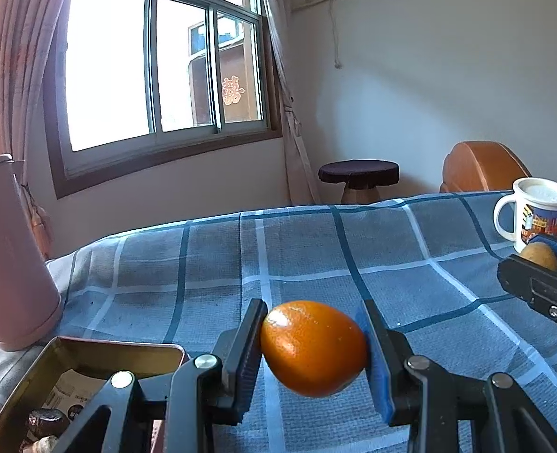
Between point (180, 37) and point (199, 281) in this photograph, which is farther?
point (180, 37)

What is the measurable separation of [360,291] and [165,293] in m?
0.227

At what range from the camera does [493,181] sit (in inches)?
38.27

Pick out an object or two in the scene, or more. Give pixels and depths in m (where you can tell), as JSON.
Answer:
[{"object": "open gold-coloured metal tin", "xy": [71, 354]}, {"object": "glossy orange oval fruit", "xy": [313, 347], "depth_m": 0.085}]

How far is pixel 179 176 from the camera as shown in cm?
145.0

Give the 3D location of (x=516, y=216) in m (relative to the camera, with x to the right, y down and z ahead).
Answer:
(0.328, -0.016, 0.301)

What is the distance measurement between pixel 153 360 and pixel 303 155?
2355 millimetres

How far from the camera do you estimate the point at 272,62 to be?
2.138 meters

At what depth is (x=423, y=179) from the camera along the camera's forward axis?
2.246m

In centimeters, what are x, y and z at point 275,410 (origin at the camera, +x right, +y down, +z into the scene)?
(-0.5, 12.6, 17.1)

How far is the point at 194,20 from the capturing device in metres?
1.462

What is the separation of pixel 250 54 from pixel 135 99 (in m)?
1.229

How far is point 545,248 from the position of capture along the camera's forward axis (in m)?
0.091

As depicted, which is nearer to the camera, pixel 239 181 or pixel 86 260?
pixel 86 260

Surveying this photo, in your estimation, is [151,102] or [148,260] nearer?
[148,260]

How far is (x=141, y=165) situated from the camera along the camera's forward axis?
4.012 feet

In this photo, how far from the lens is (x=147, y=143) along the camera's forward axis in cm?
130.2

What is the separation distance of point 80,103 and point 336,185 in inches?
79.07
